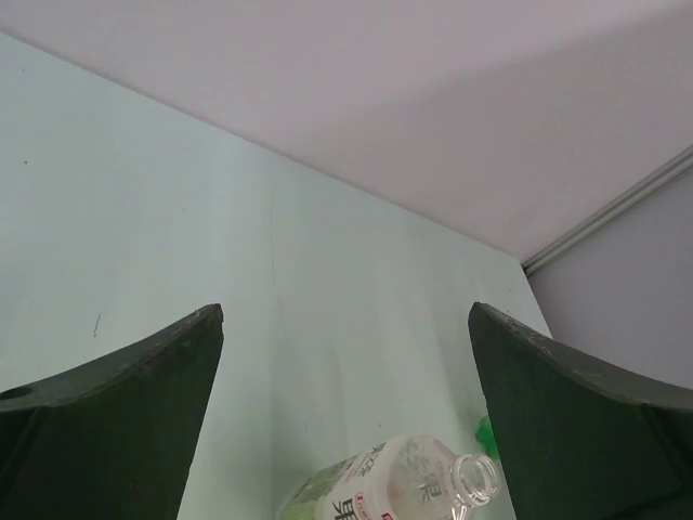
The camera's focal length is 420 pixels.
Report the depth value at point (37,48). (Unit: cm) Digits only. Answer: 55.4
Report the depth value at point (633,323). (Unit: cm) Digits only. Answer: 87.5
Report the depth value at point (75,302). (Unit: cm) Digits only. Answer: 40.1
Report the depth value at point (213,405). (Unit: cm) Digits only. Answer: 42.4
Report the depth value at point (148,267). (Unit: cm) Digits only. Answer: 46.7
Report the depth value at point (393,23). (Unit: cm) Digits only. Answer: 58.8
